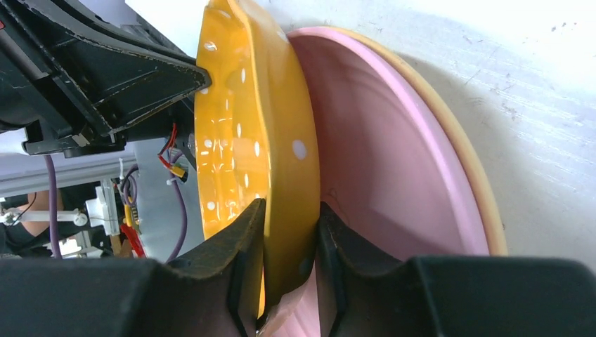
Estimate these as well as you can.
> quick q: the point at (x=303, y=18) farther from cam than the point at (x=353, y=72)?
yes
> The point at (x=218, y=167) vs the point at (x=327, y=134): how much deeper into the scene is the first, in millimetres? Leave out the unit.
81
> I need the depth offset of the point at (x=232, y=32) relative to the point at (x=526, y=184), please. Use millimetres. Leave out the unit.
83
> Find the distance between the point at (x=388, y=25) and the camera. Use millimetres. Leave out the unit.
141
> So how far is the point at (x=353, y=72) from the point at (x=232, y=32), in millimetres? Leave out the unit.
93
